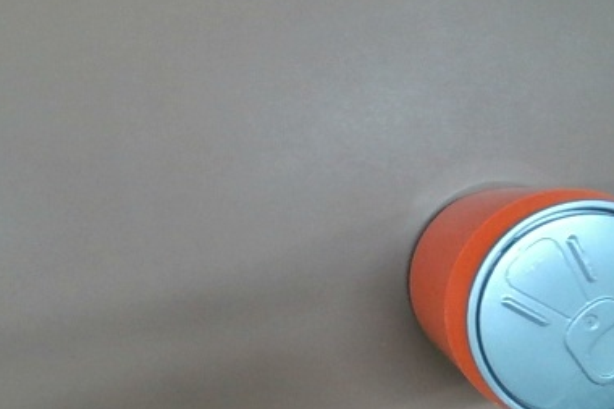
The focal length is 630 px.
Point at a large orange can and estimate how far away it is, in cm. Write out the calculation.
Location: (563, 299)
Edges: (505, 406), (610, 195)
Size in the image = √((610 - 505)² + (406 - 195)²) = 236 px
Real size ≈ 16.3 cm
Distance = focal length × real size / size in the image = 630 × 16.3 / 236 = 43.5 cm
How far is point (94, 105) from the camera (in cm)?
62.7
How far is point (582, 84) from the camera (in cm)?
60.2
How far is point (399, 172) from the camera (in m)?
0.62
